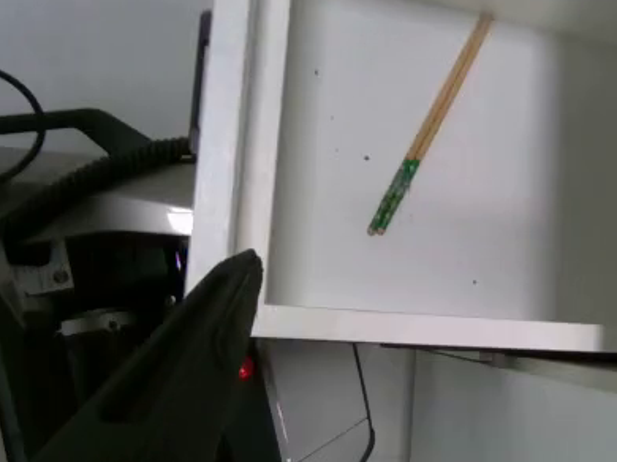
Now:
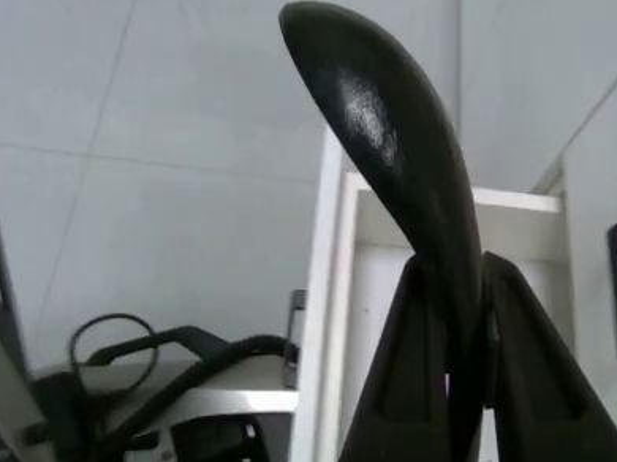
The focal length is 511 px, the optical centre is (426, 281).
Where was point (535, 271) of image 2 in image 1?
[547, 43]
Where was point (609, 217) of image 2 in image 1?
out of view
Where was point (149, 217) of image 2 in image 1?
out of view
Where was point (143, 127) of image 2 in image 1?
out of view
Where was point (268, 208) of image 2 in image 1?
out of view
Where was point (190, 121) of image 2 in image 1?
out of view
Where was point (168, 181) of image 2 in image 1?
out of view
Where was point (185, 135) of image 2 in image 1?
out of view
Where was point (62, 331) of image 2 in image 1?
out of view
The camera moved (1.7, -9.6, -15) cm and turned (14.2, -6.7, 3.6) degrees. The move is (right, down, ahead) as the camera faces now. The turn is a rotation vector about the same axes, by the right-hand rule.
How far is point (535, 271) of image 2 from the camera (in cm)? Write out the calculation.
In image 1: (547, 43)
Lens distortion: small
With the camera's turn undone = (547, 43) rotated by (-14.2, 6.7, -3.6) degrees = (589, 170)
Disparity in y = 170 - 271 = -101 px
Pixels from centre = 170 - 281 = -111 px
Depth = (focal length * move down - pixels from centre * move ahead) / disparity = (511 * (-9.6) - (-111) * (-15)) / (-101) = (-4905.6 - 1665) / (-101) = -6570.6 / (-101) = 65.1 cm
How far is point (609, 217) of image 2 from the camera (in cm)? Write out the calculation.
In image 1: out of view, so can't triangulate
Estimated depth ~ 42.2 cm
